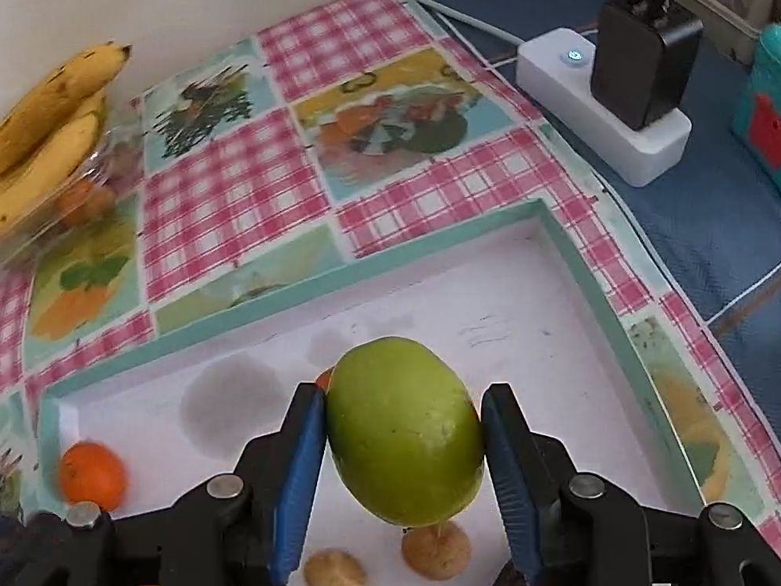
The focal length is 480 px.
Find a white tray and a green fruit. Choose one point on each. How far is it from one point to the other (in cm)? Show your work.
White tray: pixel (503, 302), depth ~ 22.2 cm
Green fruit: pixel (403, 426), depth ~ 10.6 cm
Difference across the image ~ 5.2 cm
Depth difference = 22.2 - 10.6 = 11.6 cm
Total distance = sqrt(difference across the image**2 + depth difference**2) = sqrt(5.2**2 + 11.6**2) = 12.7 cm
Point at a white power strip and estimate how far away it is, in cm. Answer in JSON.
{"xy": [555, 62], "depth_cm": 26.4}
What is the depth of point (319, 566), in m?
0.161
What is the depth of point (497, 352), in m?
0.211
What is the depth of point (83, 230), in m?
0.310
